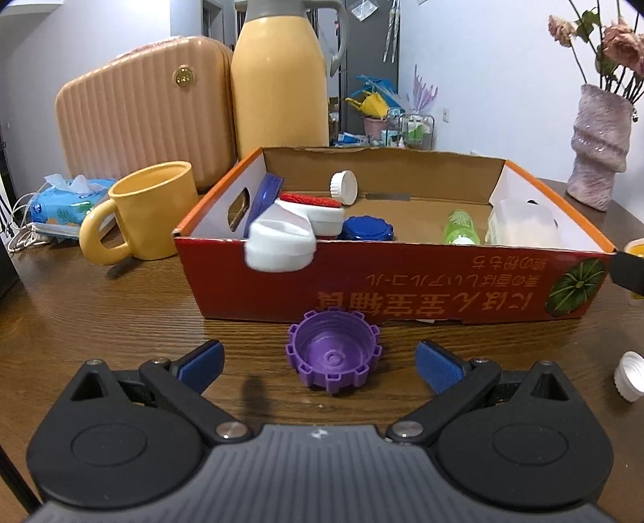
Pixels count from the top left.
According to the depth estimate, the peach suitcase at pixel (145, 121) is 34 centimetres from the camera.
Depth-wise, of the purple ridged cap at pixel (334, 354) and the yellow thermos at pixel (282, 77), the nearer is the purple ridged cap.
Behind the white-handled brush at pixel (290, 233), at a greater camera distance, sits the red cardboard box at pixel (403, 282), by 7 centimetres.
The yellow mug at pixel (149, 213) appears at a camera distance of 25 centimetres.
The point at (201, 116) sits 35 centimetres from the camera.
